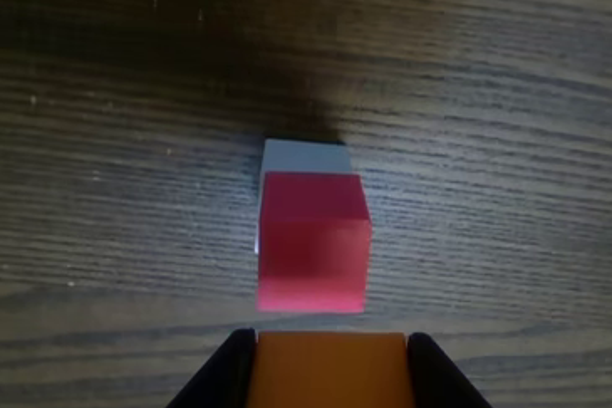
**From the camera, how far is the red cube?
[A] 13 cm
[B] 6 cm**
A

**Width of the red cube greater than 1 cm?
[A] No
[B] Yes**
B

